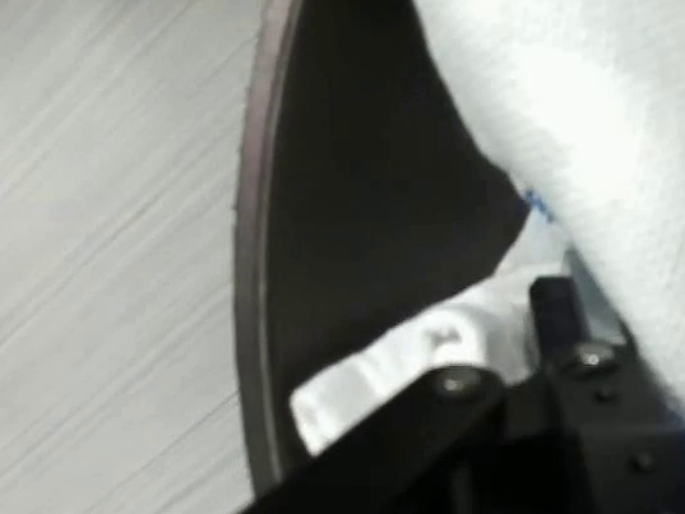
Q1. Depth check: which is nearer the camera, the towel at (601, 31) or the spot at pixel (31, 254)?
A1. The towel at (601, 31)

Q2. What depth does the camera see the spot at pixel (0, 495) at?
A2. 11 inches

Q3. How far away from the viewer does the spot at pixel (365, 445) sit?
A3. 4 inches

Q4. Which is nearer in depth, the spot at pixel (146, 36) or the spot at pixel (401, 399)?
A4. The spot at pixel (401, 399)

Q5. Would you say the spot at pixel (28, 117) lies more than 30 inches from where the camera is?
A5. Nope

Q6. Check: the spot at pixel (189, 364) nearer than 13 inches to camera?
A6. Yep

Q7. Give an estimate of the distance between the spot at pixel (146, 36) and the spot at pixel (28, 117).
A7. 2 inches

